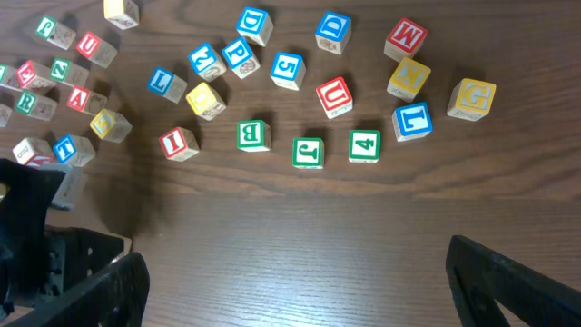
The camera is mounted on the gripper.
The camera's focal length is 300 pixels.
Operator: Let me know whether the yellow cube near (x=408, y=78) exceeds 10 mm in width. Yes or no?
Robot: Yes.
